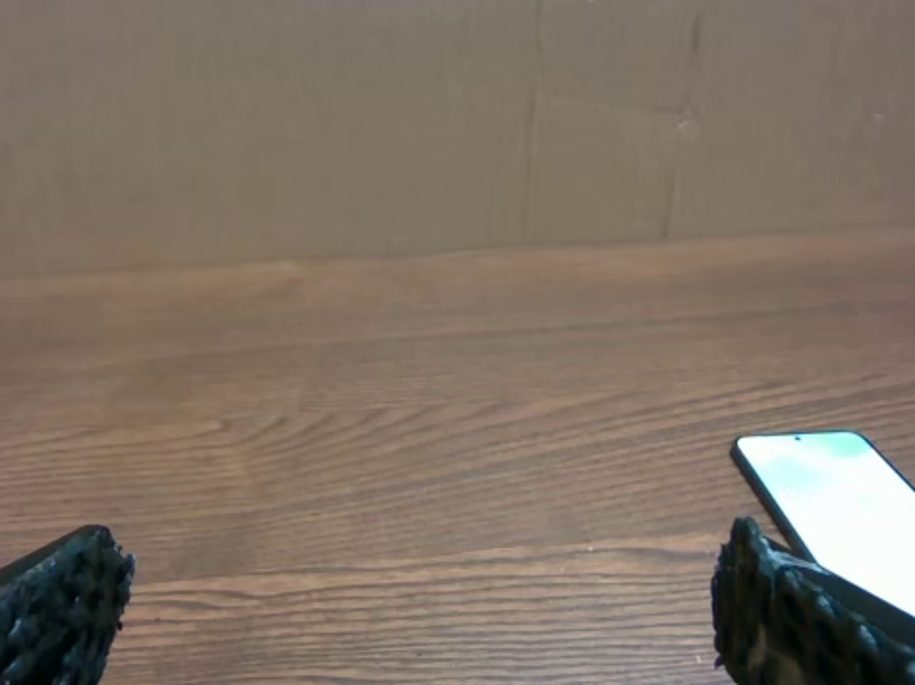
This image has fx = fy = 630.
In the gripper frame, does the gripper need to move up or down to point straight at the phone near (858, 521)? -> down
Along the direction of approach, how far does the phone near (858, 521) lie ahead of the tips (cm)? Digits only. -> 16.2
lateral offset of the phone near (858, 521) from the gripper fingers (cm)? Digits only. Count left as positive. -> -20.9
